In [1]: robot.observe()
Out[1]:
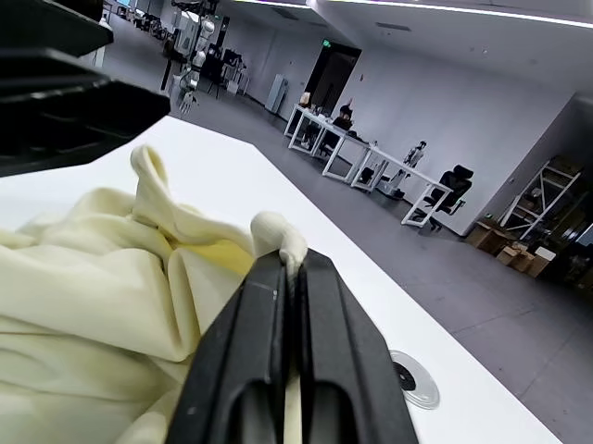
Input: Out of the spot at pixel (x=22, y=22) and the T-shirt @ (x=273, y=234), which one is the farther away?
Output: the spot at pixel (x=22, y=22)
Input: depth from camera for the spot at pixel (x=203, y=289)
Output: 12.9 centimeters
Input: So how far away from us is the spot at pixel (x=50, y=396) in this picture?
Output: 12.0 centimeters
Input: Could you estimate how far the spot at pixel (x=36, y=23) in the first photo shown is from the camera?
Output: 12.5 centimeters
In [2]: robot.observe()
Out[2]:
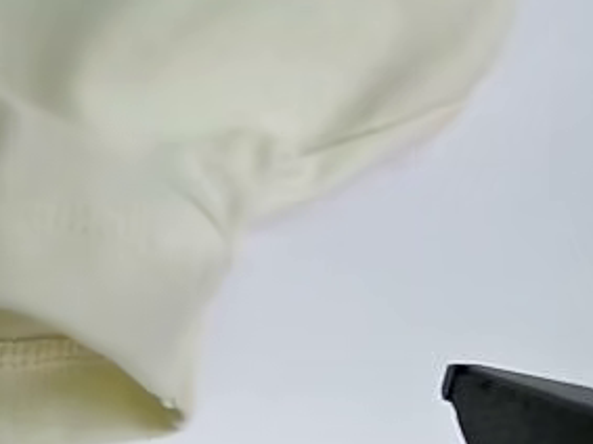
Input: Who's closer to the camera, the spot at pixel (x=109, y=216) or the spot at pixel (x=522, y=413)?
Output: the spot at pixel (x=522, y=413)
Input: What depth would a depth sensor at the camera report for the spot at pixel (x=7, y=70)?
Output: 12.4 centimeters
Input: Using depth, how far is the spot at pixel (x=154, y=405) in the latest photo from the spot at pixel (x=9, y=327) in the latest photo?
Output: 3.1 centimeters
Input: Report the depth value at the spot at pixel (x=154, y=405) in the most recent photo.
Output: 10.7 centimeters
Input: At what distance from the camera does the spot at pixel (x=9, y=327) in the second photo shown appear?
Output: 8.9 centimeters
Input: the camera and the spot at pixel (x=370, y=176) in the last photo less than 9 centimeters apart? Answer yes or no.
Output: no
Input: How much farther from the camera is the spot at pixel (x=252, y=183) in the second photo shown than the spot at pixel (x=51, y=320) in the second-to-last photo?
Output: 5.1 centimeters
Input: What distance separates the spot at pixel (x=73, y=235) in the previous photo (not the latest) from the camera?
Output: 14.6 centimeters
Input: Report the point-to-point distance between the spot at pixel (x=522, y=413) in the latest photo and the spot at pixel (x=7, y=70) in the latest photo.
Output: 10.8 centimeters
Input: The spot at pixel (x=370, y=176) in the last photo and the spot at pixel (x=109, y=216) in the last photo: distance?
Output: 10.9 centimeters
